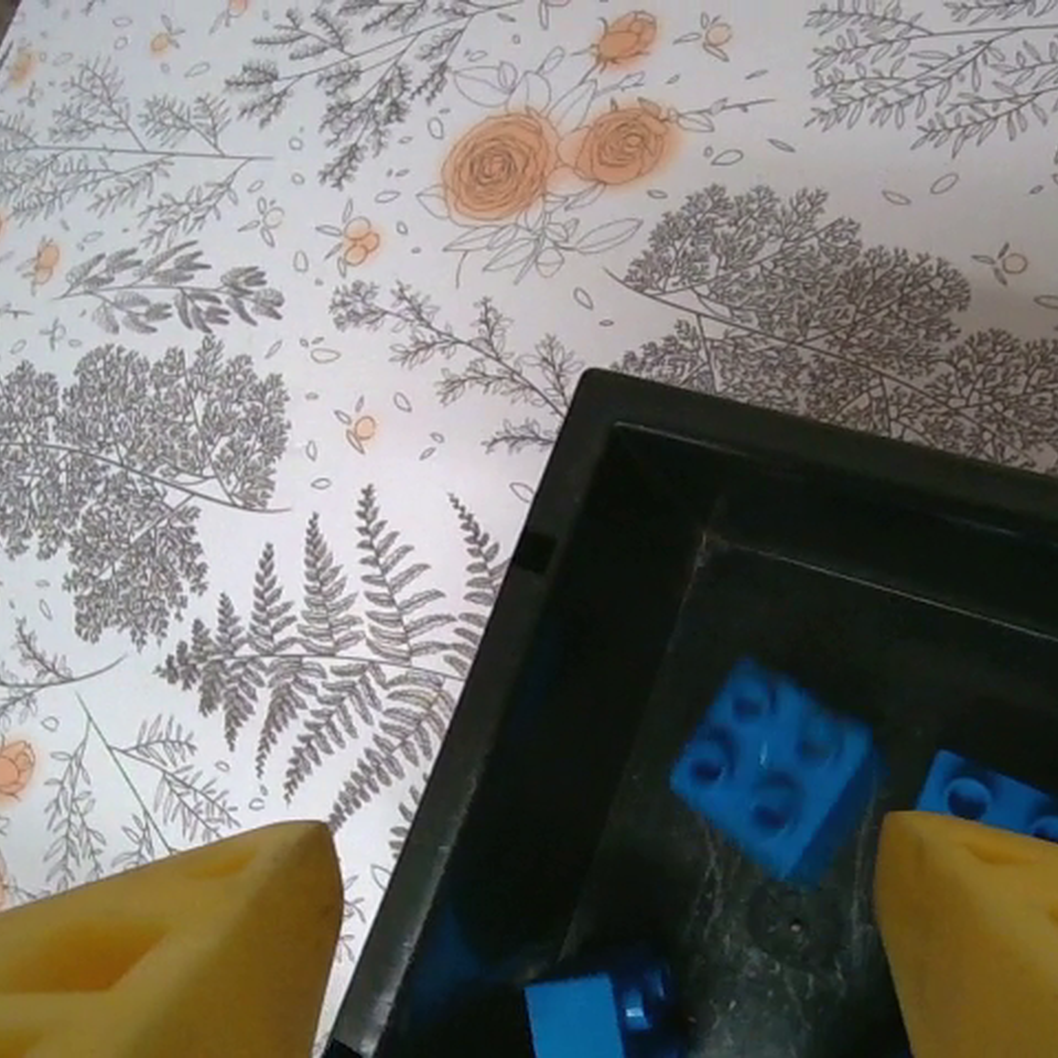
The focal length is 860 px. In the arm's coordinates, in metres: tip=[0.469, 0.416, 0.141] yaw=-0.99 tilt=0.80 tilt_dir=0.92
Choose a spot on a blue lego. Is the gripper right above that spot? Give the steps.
Blue lego: at (779, 770)
Going straight down, the gripper lands at: (750, 828)
Error right in the image ≈ 0.007 m
Error up in the image ≈ 0.011 m
Image right, in the arm's axes = (cos(yaw), sin(yaw)) = (cos(-0.99), sin(-0.99)) = (0.549, -0.836)
Image up, in the arm's axes = (-sin(yaw), cos(yaw)) = (0.836, 0.549)
Move = error right × image right + error up × image up = 0.007 × (0.549, -0.836) + 0.011 × (0.836, 0.549) = (0.013, 0.000) m
New position = tip + move = (0.469, 0.416) + (0.013, 0.000) = (0.482, 0.416) m
Length of the move = √(0.013² + 0.000²) = 0.013 m
Lined up (within 0.02 m)? 0.013 < 0.02, so yes
